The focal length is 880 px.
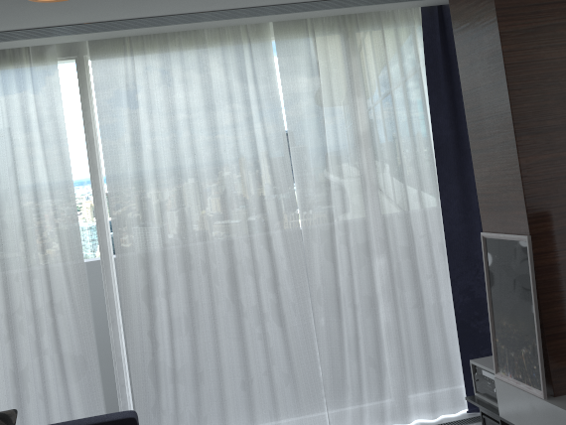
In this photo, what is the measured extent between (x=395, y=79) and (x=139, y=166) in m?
1.70

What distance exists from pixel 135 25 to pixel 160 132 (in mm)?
729

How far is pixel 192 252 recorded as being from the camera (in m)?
5.23

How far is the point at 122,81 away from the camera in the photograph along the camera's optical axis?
518 cm

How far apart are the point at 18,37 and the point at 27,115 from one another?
0.55 meters

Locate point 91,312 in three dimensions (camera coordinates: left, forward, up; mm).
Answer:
(1135, 5289, -587)

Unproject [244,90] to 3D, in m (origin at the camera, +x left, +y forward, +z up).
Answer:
(0.23, 5.24, 0.73)

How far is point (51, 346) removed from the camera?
5.17m

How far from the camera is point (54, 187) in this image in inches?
202

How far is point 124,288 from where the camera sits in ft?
16.9

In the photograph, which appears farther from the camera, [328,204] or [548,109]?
[328,204]

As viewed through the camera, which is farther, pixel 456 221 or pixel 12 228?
pixel 456 221

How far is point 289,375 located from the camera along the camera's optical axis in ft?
17.5

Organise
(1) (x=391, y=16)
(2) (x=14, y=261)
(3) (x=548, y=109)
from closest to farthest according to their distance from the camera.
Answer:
(3) (x=548, y=109), (2) (x=14, y=261), (1) (x=391, y=16)

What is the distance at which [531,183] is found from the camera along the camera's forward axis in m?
3.83

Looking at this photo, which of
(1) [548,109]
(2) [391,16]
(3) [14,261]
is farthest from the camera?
(2) [391,16]

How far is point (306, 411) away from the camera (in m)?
5.38

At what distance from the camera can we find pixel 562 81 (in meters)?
3.86

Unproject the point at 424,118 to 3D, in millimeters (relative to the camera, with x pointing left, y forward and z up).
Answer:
(-890, 5483, 591)

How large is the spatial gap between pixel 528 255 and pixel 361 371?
1878mm

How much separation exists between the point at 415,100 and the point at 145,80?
1694 millimetres

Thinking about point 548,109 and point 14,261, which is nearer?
point 548,109

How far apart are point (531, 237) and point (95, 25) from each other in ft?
8.16
